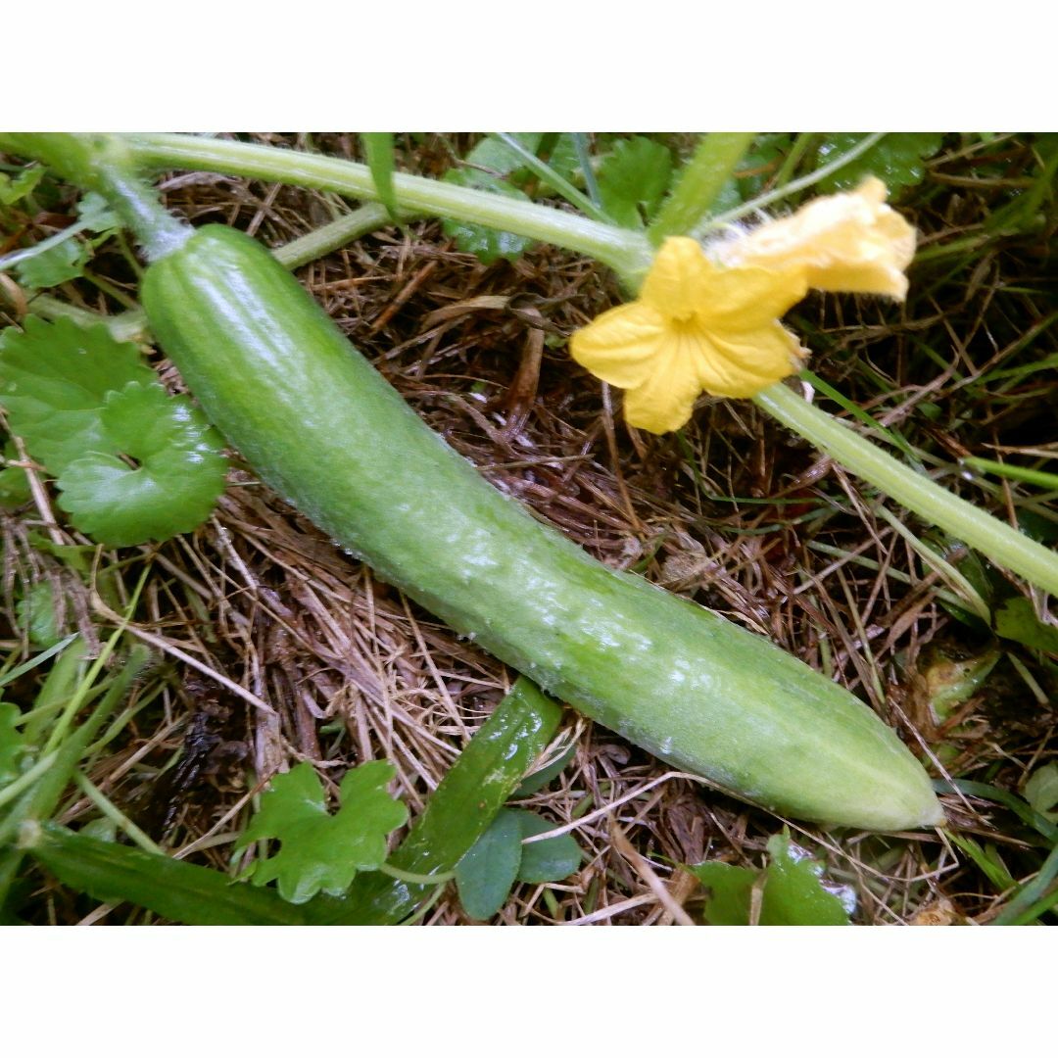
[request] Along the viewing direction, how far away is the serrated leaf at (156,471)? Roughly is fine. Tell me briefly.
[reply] From the viewpoint of this photo, the serrated leaf at (156,471) is 22 centimetres away.
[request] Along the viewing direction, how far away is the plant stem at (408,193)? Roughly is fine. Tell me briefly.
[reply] From the viewpoint of this photo, the plant stem at (408,193) is 22 centimetres away.
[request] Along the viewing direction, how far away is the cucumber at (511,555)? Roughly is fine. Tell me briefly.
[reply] From the viewpoint of this photo, the cucumber at (511,555) is 23 centimetres away.
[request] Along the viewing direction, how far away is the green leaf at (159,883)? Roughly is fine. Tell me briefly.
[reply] From the viewpoint of this photo, the green leaf at (159,883) is 22 centimetres away.
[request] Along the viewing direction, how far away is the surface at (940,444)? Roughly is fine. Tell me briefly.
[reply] From the viewpoint of this photo, the surface at (940,444) is 27 centimetres away.
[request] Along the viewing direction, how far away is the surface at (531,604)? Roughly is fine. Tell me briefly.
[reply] From the viewpoint of this photo, the surface at (531,604) is 23 centimetres away.
